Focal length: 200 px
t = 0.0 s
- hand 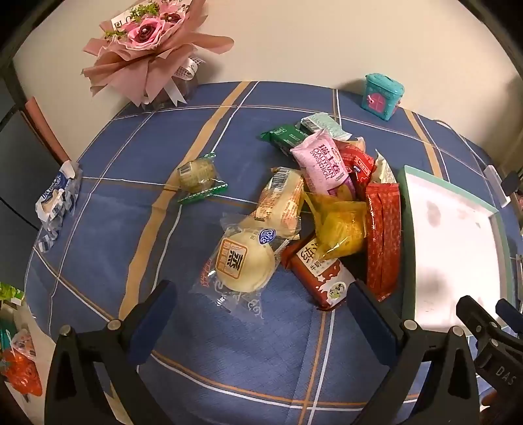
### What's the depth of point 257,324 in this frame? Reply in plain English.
Seen from the camera, point 257,324 lies at a depth of 18.0 centimetres.

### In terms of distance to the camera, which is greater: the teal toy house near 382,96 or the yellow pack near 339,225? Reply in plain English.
Of the teal toy house near 382,96 and the yellow pack near 339,225, the camera is farther from the teal toy house.

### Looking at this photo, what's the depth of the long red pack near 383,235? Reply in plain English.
The long red pack near 383,235 has a depth from the camera of 16.0 centimetres.

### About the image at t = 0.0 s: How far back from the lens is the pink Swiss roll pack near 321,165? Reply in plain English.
The estimated depth of the pink Swiss roll pack near 321,165 from the camera is 18.8 centimetres.

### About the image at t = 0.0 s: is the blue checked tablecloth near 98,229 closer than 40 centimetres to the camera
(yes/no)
yes

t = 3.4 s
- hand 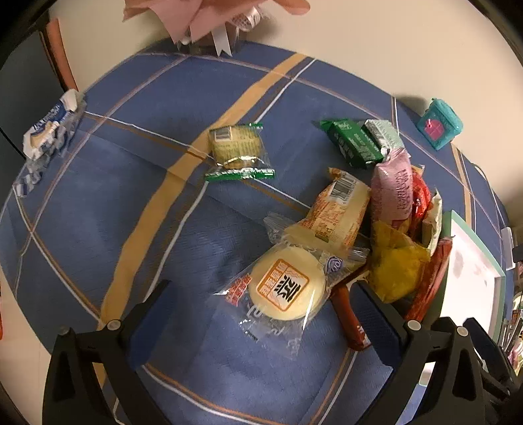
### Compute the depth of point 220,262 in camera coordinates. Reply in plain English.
The distance between the lens and point 220,262 is 16.9 centimetres.

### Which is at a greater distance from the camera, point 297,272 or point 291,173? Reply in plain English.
Of point 297,272 and point 291,173, the one sitting further away is point 291,173.

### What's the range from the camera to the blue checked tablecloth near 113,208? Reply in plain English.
Measured from the camera, the blue checked tablecloth near 113,208 is 17.7 centimetres away.

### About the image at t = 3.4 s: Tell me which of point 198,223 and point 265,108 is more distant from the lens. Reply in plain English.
Comparing point 198,223 with point 265,108, the object at greater depth is point 265,108.

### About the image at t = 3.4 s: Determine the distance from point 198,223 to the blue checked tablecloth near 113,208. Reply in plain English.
The distance from point 198,223 to the blue checked tablecloth near 113,208 is 10.1 centimetres.

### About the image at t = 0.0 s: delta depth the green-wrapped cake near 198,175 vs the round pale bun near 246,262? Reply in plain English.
The green-wrapped cake near 198,175 is farther from the camera than the round pale bun near 246,262 by 8.8 centimetres.

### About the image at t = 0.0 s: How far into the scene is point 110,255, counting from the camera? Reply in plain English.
The camera is separated from point 110,255 by 22.4 centimetres.

